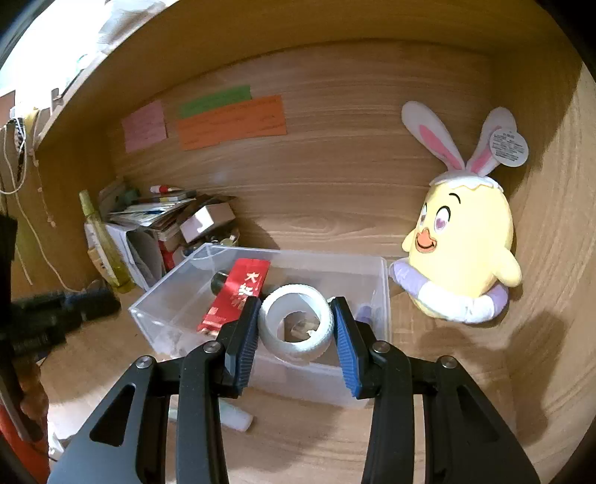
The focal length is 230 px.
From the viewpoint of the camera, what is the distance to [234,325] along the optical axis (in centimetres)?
9.7

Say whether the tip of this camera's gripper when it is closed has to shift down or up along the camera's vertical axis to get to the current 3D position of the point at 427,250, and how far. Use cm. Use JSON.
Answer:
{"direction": "up", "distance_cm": 3.3}

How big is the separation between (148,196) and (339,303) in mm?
517

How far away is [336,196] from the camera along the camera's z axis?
347 millimetres

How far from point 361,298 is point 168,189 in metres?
0.400

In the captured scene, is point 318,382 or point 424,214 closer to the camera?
point 318,382

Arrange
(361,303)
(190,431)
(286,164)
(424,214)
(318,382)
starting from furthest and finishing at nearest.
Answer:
1. (286,164)
2. (361,303)
3. (424,214)
4. (318,382)
5. (190,431)

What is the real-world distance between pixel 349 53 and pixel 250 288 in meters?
0.343

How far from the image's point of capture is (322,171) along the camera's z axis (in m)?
0.332

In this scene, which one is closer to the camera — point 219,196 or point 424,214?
point 424,214

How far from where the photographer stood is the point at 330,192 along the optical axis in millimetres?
346

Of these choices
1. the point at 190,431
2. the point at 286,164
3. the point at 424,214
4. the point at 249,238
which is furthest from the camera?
the point at 249,238

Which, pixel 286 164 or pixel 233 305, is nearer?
pixel 233 305

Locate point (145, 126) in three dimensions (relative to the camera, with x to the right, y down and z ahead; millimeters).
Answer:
(-308, -252, 356)

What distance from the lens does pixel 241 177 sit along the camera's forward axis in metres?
0.373

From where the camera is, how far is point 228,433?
16.6 cm

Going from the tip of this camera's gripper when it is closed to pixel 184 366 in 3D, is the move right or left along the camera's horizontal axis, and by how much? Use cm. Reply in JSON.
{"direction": "left", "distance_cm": 3.9}

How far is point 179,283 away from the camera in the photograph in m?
0.276

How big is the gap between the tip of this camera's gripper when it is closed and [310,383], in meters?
0.082

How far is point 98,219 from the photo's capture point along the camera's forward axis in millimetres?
306

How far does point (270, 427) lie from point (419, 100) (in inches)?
16.70

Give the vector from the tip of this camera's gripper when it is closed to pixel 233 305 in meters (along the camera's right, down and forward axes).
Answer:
(-0.073, 0.033, 0.133)

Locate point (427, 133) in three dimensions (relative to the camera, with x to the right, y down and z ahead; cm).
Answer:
(17.1, -14.5, 23.1)

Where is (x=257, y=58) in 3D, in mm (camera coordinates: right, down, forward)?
(-52, -278, 251)

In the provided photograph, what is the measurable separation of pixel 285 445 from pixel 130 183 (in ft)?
1.954

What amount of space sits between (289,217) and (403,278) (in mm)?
220

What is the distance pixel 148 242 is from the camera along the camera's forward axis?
13.29 inches
